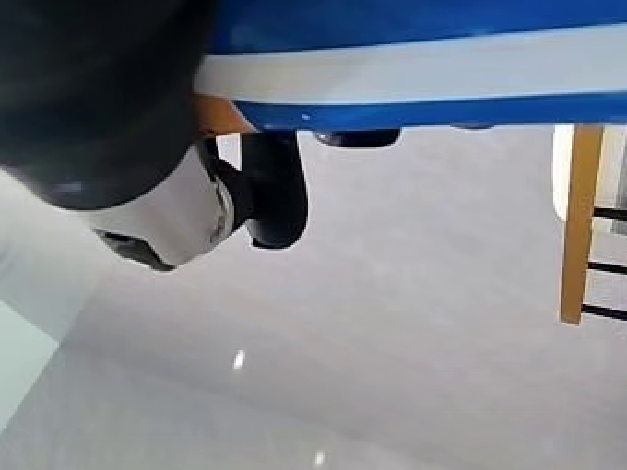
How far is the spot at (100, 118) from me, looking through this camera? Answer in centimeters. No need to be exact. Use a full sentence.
The camera is separated from the spot at (100, 118) by 7 cm.

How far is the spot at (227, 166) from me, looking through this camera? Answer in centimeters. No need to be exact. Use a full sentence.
The camera is separated from the spot at (227, 166) by 13 cm.

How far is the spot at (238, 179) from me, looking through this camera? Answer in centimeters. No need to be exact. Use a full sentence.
The camera is separated from the spot at (238, 179) by 13 cm.

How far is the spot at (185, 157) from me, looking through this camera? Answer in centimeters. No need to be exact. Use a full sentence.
The camera is separated from the spot at (185, 157) by 9 cm.

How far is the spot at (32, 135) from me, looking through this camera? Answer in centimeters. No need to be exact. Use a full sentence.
The camera is separated from the spot at (32, 135) by 7 cm.

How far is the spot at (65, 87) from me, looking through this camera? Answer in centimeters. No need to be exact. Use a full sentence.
The camera is separated from the spot at (65, 87) by 7 cm.

